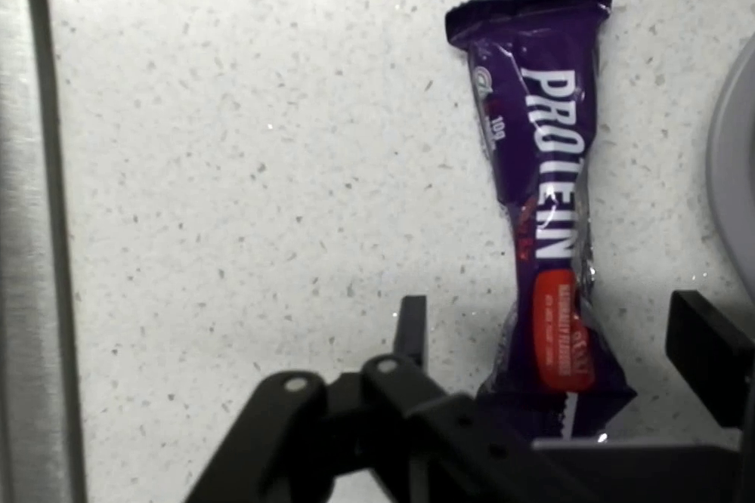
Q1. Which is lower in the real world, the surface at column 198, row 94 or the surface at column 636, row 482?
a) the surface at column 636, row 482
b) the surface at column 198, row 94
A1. b) the surface at column 198, row 94

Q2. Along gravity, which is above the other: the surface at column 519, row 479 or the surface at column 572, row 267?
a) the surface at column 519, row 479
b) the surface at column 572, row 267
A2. a) the surface at column 519, row 479

